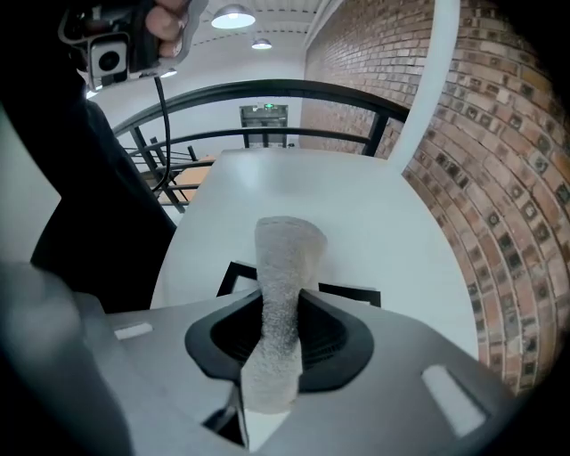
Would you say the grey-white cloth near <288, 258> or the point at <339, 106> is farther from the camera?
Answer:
The point at <339, 106>.
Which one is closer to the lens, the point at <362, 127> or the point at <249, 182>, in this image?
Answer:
The point at <249, 182>.
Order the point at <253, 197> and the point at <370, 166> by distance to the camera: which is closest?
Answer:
The point at <253, 197>.
